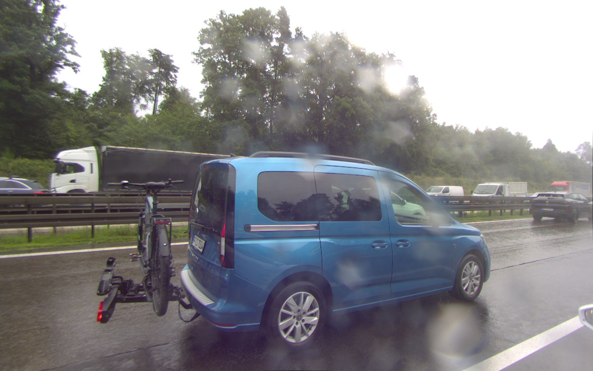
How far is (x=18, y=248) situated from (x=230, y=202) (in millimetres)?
7607

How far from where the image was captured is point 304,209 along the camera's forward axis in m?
2.91

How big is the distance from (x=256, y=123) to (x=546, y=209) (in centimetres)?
3645

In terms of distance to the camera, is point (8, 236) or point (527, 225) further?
point (527, 225)

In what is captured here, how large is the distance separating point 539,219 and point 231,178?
1940 cm

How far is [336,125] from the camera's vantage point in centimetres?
5880

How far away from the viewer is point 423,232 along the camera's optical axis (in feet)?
12.1

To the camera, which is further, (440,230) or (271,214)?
(440,230)

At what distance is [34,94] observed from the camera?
101 feet

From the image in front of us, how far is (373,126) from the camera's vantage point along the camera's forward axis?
2266 inches

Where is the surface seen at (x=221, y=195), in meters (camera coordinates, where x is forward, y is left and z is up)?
(2.54, 0.64, -0.06)

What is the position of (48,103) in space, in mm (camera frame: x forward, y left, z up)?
(31543, 26007, 8359)

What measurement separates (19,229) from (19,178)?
2573 cm

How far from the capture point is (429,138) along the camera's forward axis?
75.7m

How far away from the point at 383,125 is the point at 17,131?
52406mm

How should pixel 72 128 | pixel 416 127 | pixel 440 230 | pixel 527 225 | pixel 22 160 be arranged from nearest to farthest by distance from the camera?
pixel 440 230 < pixel 527 225 < pixel 22 160 < pixel 72 128 < pixel 416 127

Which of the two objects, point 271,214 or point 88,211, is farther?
point 88,211

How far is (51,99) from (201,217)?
39.6 meters

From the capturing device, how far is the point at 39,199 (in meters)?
7.65

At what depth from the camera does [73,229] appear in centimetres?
880

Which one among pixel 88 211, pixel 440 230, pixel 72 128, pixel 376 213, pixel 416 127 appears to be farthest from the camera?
pixel 416 127

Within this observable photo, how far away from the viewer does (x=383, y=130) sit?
186 feet

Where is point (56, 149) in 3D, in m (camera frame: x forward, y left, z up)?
(37.50, 29.95, 4.58)
